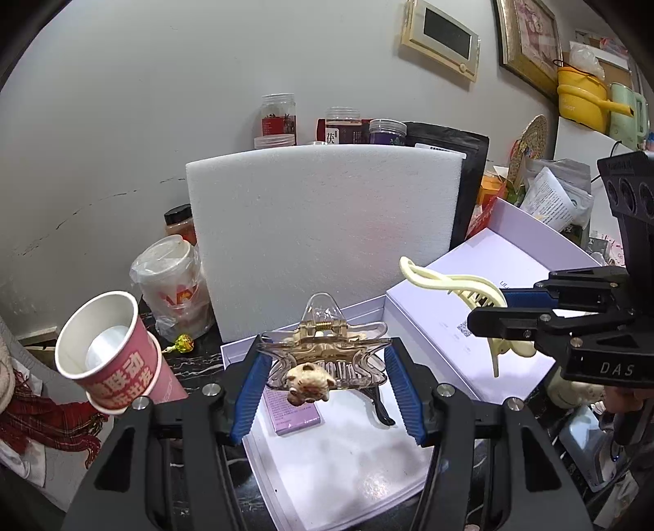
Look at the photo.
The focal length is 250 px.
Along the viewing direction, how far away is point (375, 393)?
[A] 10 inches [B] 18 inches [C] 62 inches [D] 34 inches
[A]
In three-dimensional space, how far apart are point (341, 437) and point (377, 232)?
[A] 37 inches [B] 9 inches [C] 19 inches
[B]
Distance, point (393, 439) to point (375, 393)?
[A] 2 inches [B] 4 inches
[A]
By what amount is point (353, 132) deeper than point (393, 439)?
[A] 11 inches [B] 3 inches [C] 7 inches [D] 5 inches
[D]
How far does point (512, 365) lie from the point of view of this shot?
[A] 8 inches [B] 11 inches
[A]
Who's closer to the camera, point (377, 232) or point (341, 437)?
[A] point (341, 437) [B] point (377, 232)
[A]
